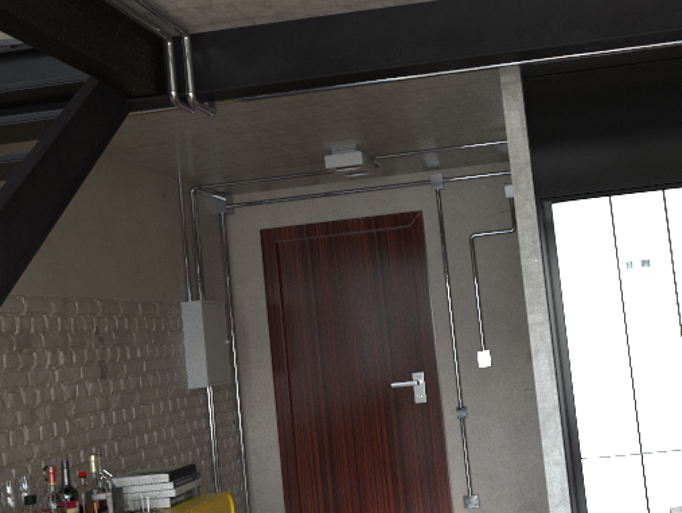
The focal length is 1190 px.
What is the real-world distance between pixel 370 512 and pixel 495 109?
3.25m

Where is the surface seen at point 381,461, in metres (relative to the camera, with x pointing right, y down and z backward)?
(0.28, 1.37, -8.06)

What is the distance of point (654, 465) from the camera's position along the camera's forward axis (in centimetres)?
482

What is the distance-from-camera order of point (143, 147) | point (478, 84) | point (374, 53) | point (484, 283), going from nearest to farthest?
point (374, 53), point (478, 84), point (143, 147), point (484, 283)

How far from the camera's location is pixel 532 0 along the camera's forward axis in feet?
12.7

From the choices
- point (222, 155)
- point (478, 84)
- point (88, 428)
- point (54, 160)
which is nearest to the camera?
point (54, 160)

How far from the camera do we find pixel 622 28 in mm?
3805

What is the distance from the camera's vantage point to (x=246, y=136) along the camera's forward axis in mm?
6135

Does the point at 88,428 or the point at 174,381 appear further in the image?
the point at 174,381

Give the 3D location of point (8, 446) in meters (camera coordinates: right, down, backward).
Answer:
(-1.33, 0.76, -4.99)

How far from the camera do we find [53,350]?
5486 millimetres

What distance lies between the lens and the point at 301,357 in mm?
8209

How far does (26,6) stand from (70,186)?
24.7 inches

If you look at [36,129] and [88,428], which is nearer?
[36,129]

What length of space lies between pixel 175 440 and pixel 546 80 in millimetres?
3177

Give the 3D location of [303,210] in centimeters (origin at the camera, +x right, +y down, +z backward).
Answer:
(-25, -32, -822)

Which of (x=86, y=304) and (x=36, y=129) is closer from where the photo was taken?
(x=36, y=129)

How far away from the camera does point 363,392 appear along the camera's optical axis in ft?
26.6

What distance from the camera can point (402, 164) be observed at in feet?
25.1

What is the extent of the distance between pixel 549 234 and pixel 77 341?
2259 millimetres

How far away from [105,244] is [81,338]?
1.97 feet

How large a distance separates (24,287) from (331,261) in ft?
10.6

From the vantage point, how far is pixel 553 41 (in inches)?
152
